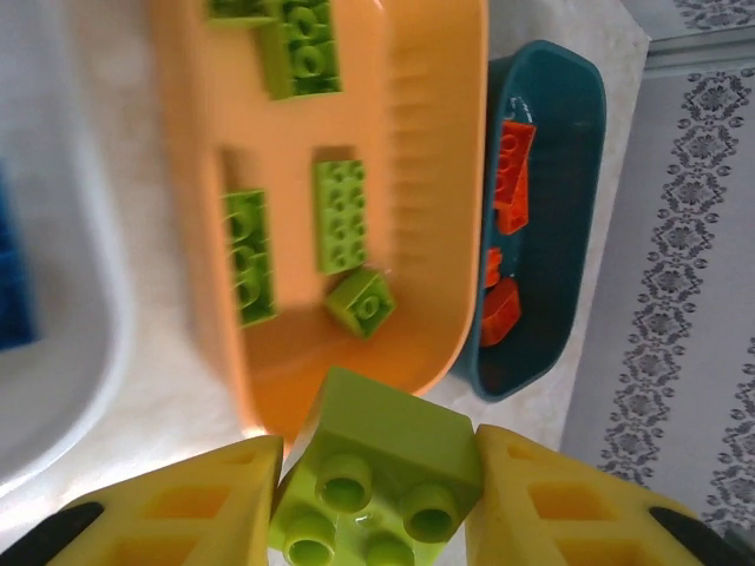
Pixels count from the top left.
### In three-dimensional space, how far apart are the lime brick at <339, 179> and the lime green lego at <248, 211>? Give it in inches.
Best guess: 2.6 inches.

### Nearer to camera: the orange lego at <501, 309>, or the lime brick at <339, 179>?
The closer one is the lime brick.

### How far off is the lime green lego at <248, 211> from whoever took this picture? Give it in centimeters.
The camera is 21.5 centimeters from the lime green lego at <248, 211>.

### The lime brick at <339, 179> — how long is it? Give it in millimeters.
Around 63 millimeters, longest side.

